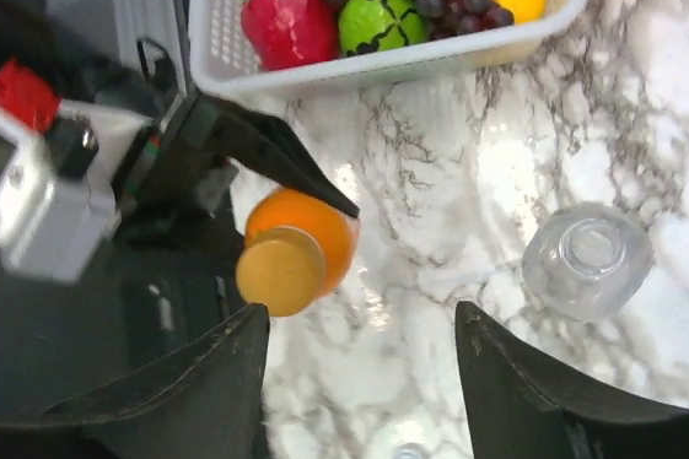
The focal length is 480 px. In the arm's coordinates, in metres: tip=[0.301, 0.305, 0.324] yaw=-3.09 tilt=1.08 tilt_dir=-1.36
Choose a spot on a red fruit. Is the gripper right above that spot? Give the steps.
Red fruit: at (288, 26)
Spot straight below the gripper: (471, 332)
Gap right in the image ≈ -0.143 m
Gap up in the image ≈ 0.275 m
Image right, in the arm's axes = (cos(yaw), sin(yaw)) = (cos(-3.09), sin(-3.09)) = (-0.999, -0.052)
Image up, in the arm's axes = (-sin(yaw), cos(yaw)) = (0.052, -0.999)
Move = gap right · image right + gap up · image up = -0.143 · (-0.999, -0.052) + 0.275 · (0.052, -0.999) = (0.157, -0.267) m
Target = tip + move = (0.301, 0.305) + (0.157, -0.267) = (0.458, 0.038) m
Length of the move = √(0.157² + (-0.267)²) = 0.310 m
Lined up (within 0.02 m)? 0.310 ≥ 0.02, so no
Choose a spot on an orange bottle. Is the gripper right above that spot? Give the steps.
Orange bottle: at (296, 259)
Spot straight below the gripper: (471, 332)
Gap right in the image ≈ -0.049 m
Gap up in the image ≈ 0.029 m
Image right, in the arm's axes = (cos(yaw), sin(yaw)) = (cos(-3.09), sin(-3.09)) = (-0.999, -0.052)
Image up, in the arm's axes = (-sin(yaw), cos(yaw)) = (0.052, -0.999)
Move = gap right · image right + gap up · image up = -0.049 · (-0.999, -0.052) + 0.029 · (0.052, -0.999) = (0.050, -0.026) m
Target = tip + move = (0.301, 0.305) + (0.050, -0.026) = (0.351, 0.279) m
Length of the move = √(0.050² + (-0.026)²) = 0.056 m
Lined up (within 0.02 m)? 0.056 ≥ 0.02, so no
